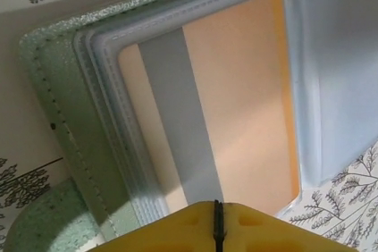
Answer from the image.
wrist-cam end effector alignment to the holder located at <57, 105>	Left 3.9 centimetres, then up 3.3 centimetres
